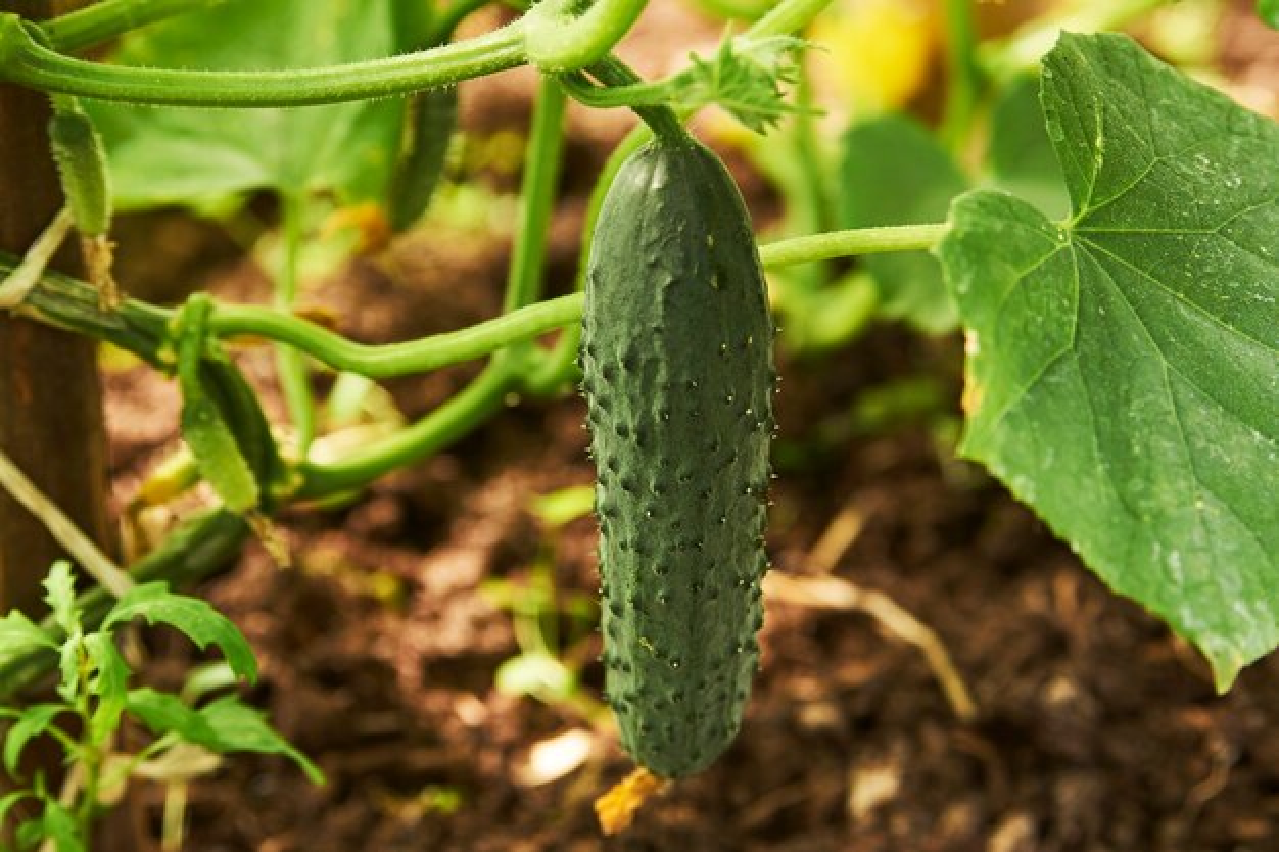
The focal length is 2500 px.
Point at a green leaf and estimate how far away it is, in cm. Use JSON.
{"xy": [902, 199], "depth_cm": 69.8}
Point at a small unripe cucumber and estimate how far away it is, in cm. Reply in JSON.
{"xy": [679, 450], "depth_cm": 45.6}
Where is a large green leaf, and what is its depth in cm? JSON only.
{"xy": [1137, 342], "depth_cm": 44.6}
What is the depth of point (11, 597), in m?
0.532
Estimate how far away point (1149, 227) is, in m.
0.458
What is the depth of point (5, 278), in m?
0.491
